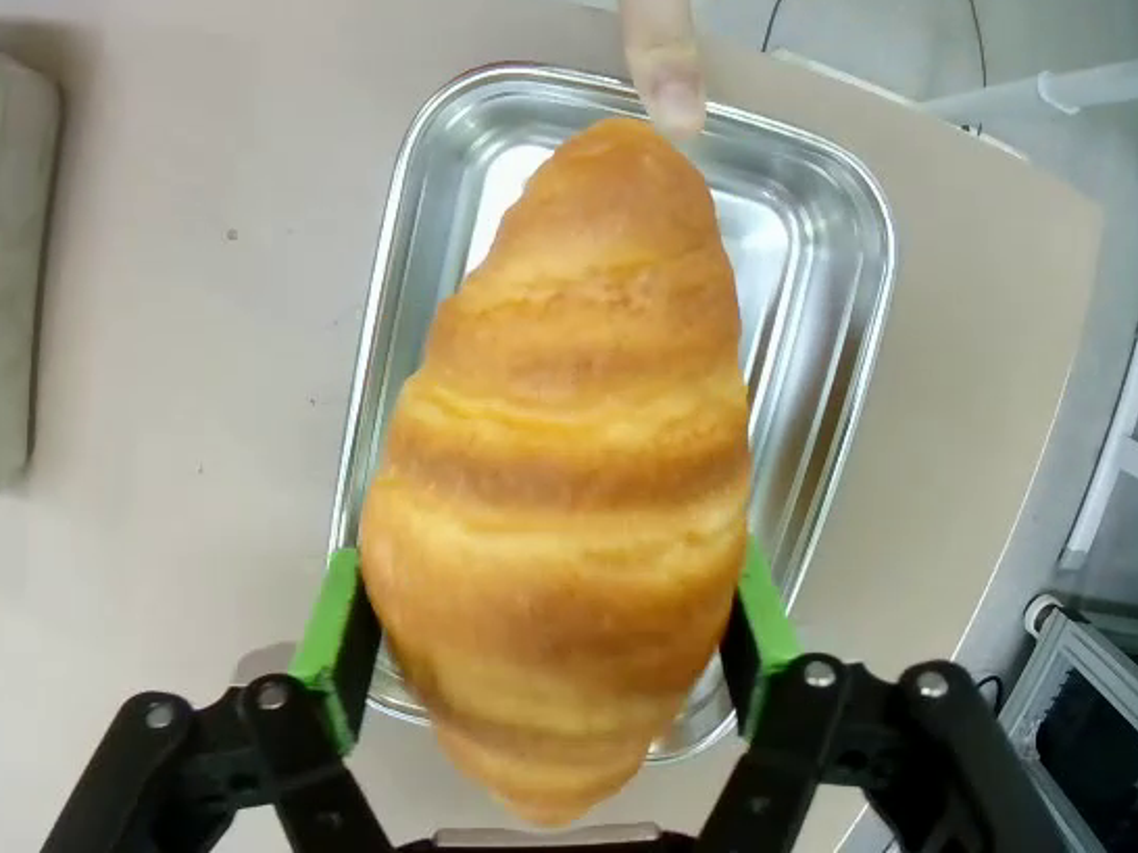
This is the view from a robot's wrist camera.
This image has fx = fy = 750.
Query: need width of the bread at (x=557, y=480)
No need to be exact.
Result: Around 5 cm across.
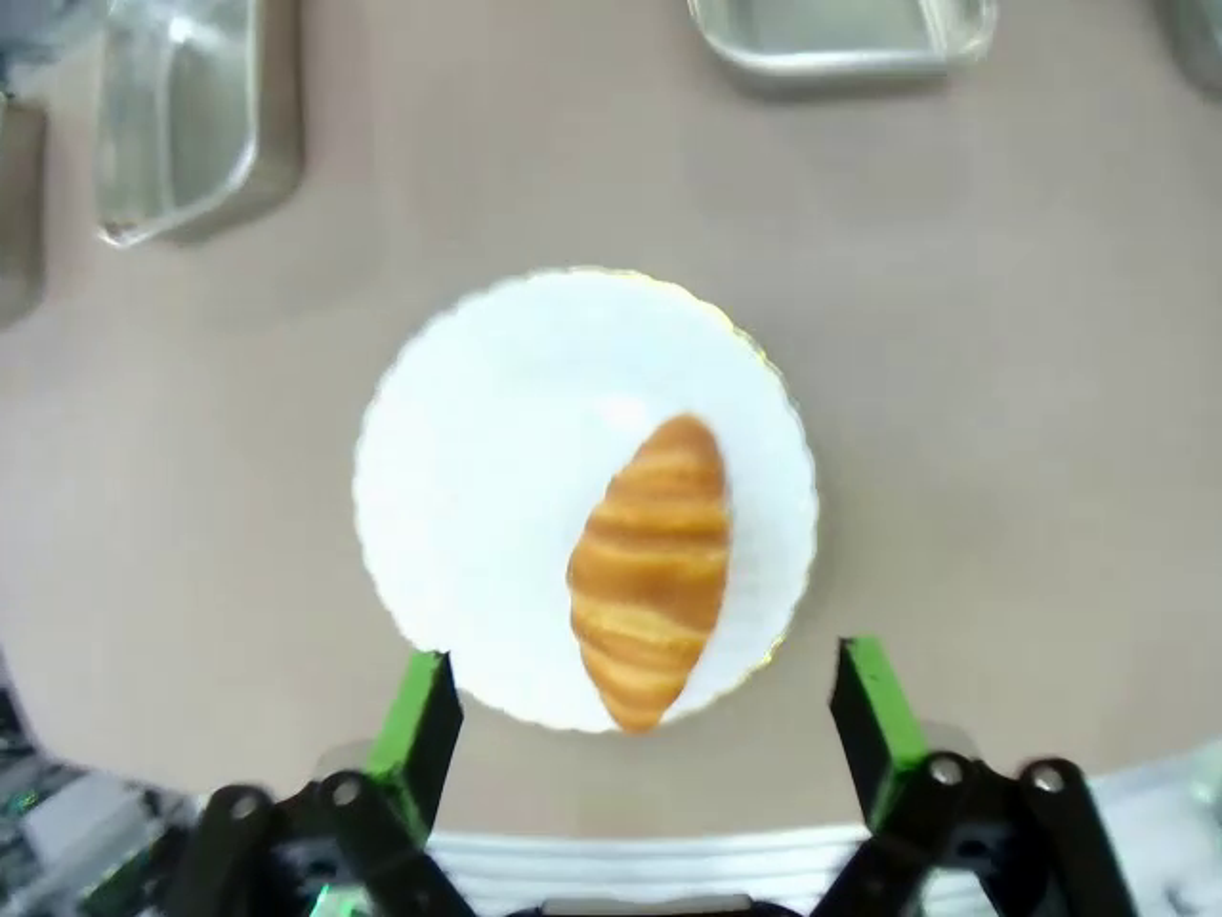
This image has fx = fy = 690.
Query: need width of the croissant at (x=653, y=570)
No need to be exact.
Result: Around 7 cm across.
